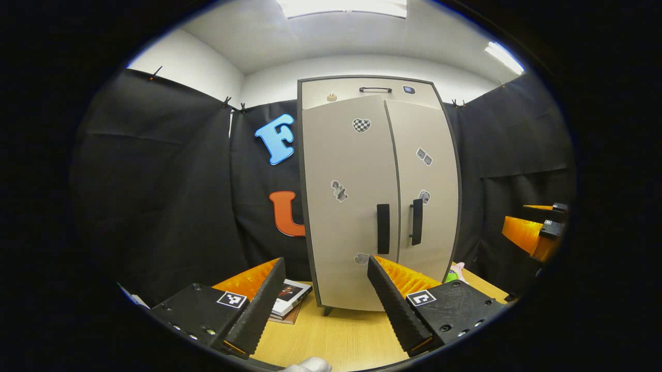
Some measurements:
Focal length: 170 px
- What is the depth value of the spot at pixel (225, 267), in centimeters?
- Approximately 68.2 cm
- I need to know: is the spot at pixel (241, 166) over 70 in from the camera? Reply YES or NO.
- NO
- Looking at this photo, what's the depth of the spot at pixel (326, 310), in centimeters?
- Approximately 53.4 cm
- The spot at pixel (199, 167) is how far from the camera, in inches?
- Approximately 25.3 in
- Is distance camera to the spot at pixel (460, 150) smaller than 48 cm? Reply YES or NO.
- NO
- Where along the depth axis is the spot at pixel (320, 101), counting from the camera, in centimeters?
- Approximately 46.4 cm
